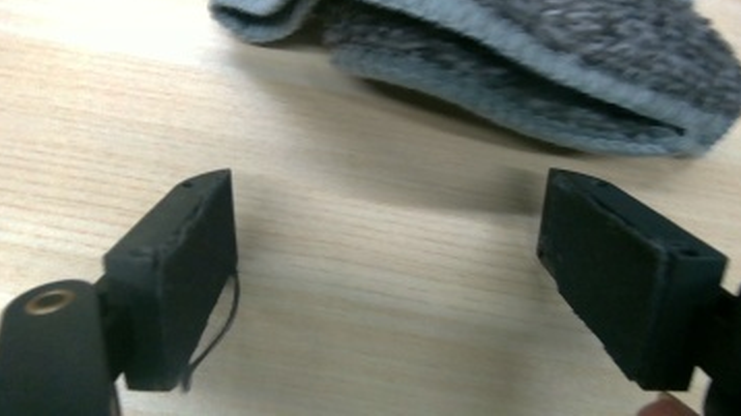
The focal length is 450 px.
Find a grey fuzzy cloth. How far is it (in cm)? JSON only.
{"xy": [532, 13], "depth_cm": 8.2}
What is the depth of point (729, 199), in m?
0.112
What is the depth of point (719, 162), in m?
0.115
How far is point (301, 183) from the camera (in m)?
0.111
